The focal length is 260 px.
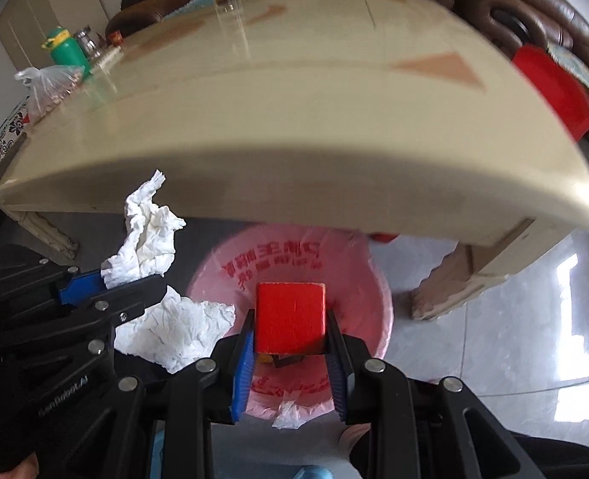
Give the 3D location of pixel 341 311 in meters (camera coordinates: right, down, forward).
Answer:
(0.092, 0.138, 0.485)

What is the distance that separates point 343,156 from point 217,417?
14.1cm

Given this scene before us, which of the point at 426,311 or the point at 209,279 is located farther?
the point at 426,311

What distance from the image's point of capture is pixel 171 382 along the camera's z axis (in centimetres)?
6.4

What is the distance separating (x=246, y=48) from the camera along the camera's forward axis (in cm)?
23.9

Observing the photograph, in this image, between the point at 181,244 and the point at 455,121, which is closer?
the point at 455,121

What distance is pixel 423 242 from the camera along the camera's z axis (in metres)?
0.588

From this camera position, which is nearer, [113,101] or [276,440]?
[113,101]

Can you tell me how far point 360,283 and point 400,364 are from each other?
273 millimetres

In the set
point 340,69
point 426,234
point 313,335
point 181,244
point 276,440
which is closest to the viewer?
point 313,335

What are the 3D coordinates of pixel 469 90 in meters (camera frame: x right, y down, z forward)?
(0.156, -0.135, 0.164)

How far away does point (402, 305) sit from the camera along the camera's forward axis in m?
0.528

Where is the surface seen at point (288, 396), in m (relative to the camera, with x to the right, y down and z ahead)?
(-0.007, 0.187, 0.270)

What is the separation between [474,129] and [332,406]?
0.937ft

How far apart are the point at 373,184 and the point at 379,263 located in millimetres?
450

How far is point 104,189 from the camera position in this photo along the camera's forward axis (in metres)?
0.212

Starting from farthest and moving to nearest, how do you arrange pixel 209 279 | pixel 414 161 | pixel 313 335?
pixel 209 279 → pixel 414 161 → pixel 313 335

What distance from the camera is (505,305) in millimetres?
483

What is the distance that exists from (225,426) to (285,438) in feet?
0.442

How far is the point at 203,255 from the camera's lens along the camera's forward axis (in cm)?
65.0

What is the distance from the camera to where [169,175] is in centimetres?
18.4

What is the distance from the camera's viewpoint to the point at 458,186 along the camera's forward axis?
0.140 metres

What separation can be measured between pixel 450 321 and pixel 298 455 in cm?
44.5
